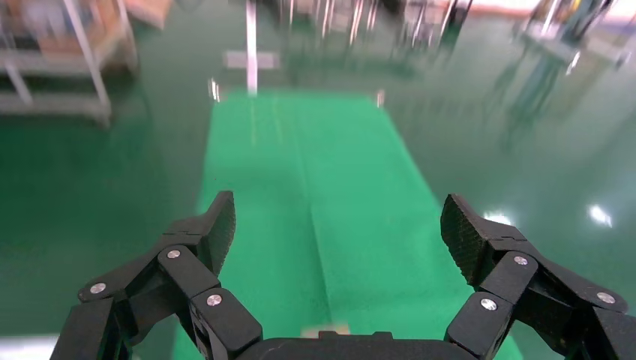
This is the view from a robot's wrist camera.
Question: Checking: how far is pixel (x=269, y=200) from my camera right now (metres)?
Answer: ~0.79m

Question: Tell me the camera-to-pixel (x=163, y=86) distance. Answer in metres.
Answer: ~1.90m

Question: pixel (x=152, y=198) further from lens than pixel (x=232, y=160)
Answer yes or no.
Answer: yes

